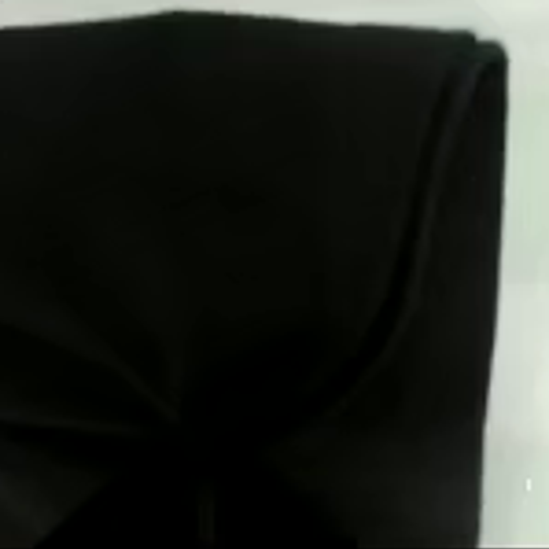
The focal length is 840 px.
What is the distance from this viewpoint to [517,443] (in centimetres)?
21.3

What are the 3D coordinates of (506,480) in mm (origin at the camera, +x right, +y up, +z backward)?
(58, -52, -220)

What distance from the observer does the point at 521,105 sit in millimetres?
177

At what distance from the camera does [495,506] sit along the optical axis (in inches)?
8.81

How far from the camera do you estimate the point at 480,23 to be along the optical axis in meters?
0.172

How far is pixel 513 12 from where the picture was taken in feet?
0.555

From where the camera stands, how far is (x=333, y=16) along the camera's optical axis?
0.591 feet

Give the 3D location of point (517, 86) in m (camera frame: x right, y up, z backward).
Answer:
(0.048, 0.038, -0.176)

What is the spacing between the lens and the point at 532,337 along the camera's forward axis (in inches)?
7.85

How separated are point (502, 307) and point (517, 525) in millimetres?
64

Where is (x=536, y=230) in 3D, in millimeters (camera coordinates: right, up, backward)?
(55, 9, -188)

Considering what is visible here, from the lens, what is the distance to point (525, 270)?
0.193 meters

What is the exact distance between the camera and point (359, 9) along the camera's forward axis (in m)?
0.178
